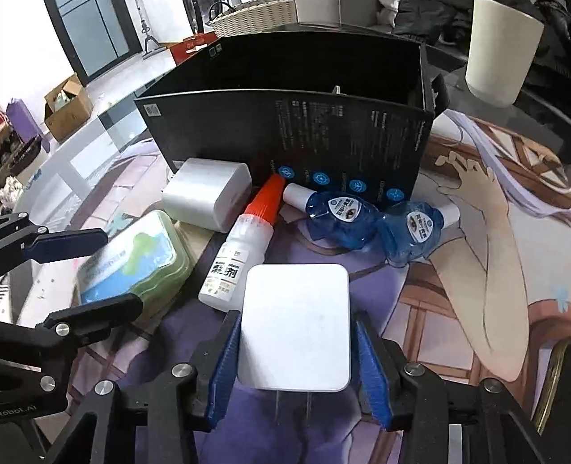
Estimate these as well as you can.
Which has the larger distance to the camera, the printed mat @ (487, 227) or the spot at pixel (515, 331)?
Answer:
The printed mat @ (487, 227)
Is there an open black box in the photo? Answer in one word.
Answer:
Yes
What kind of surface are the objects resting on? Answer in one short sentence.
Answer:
They are resting on a surface covered with a colorful printed picture.
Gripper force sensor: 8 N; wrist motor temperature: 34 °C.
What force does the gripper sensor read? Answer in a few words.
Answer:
8 N
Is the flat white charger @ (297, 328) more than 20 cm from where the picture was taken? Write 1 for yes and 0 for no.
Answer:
0
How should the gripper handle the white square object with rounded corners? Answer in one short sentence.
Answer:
Grip it gently by its opposite sides so its smooth face doesn't get scratched.
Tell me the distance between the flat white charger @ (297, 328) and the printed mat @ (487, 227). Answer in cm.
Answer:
~13.8 cm
